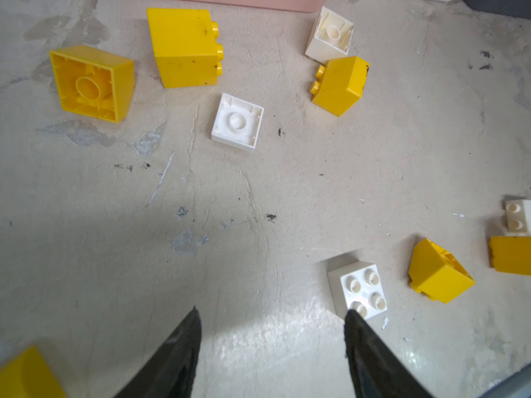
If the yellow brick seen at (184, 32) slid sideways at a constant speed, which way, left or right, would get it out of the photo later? right
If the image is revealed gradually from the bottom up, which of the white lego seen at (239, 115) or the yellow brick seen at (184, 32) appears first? the white lego
